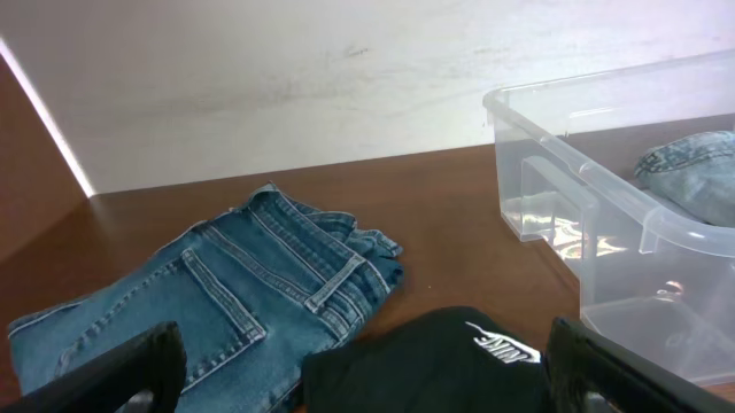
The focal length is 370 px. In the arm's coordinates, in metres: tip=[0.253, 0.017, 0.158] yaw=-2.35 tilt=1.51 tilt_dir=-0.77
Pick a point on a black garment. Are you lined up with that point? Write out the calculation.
Black garment: pixel (427, 368)
Spot straight below the gripper: below the picture
Gap right in the picture ≈ 0.019 m
Gap up in the picture ≈ 0.083 m
Picture right, in the arm's axes = (cos(yaw), sin(yaw)) = (cos(-2.35), sin(-2.35)) = (-0.703, -0.711)
Picture up, in the arm's axes = (-sin(yaw), cos(yaw)) = (0.711, -0.703)
Move = gap right * picture right + gap up * picture up = 0.019 * (-0.703, -0.711) + 0.083 * (0.711, -0.703) = (0.046, -0.072) m
Target = tip + move = (0.253, 0.017) + (0.046, -0.072) = (0.299, -0.055) m
Length of the move = sqrt(0.046^2 + (-0.072)^2) = 0.085 m
Lined up (within 0.02 m)? 0.085 >= 0.02, so no
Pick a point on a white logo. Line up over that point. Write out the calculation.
White logo: pixel (509, 350)
Spot straight below the gripper: below the picture
Gap right in the picture ≈ 0.068 m
Gap up in the picture ≈ 0.083 m
Picture right, in the arm's axes = (cos(yaw), sin(yaw)) = (cos(-2.35), sin(-2.35)) = (-0.703, -0.711)
Picture up, in the arm's axes = (-sin(yaw), cos(yaw)) = (0.711, -0.703)
Move = gap right * picture right + gap up * picture up = 0.068 * (-0.703, -0.711) + 0.083 * (0.711, -0.703) = (0.011, -0.107) m
Target = tip + move = (0.253, 0.017) + (0.011, -0.107) = (0.264, -0.090) m
Length of the move = sqrt(0.011^2 + (-0.107)^2) = 0.108 m
Lined up before the move (within 0.02 m)? 0.108 >= 0.02, so no
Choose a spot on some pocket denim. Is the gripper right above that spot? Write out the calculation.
Pocket denim: pixel (271, 281)
Spot straight below the gripper: below the picture
Gap right in the picture ≈ -0.106 m
Gap up in the picture ≈ 0.189 m
Picture right, in the arm's axes = (cos(yaw), sin(yaw)) = (cos(-2.35), sin(-2.35)) = (-0.703, -0.711)
Picture up, in the arm's axes = (-sin(yaw), cos(yaw)) = (0.711, -0.703)
Move = gap right * picture right + gap up * picture up = -0.106 * (-0.703, -0.711) + 0.189 * (0.711, -0.703) = (0.209, -0.058) m
Target = tip + move = (0.253, 0.017) + (0.209, -0.058) = (0.462, -0.041) m
Length of the move = sqrt(0.209^2 + (-0.058)^2) = 0.217 m
Lined up (within 0.02 m)? 0.217 >= 0.02, so no
